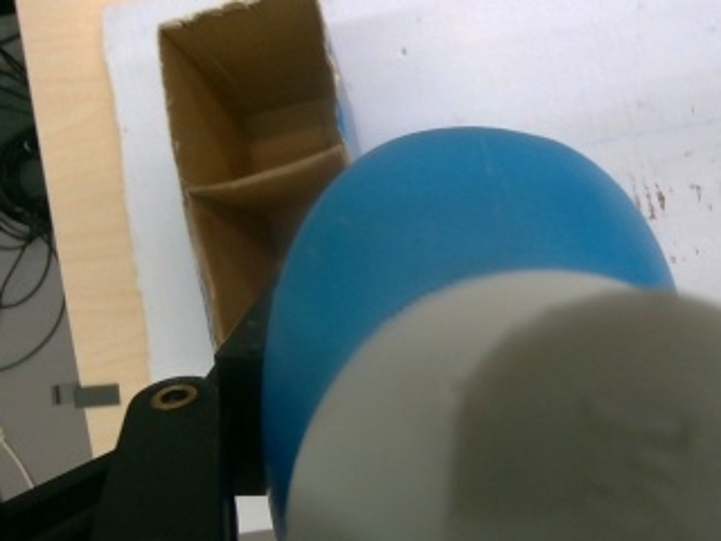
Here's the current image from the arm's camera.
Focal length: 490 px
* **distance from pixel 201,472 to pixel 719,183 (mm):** 499
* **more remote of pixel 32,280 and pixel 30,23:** pixel 32,280
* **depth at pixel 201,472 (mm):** 67
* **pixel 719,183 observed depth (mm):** 413
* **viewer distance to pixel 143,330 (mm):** 487
